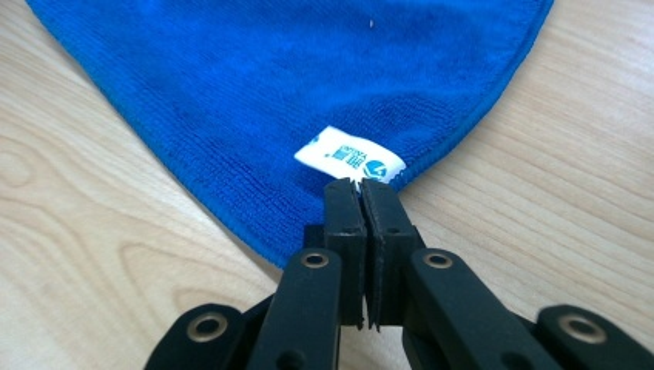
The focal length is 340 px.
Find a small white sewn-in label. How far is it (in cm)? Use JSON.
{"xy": [341, 154], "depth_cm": 11.4}
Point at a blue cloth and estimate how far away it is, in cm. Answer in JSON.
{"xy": [227, 76], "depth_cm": 14.7}
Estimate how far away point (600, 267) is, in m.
0.12
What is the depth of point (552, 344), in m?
0.05
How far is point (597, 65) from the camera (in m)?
0.17
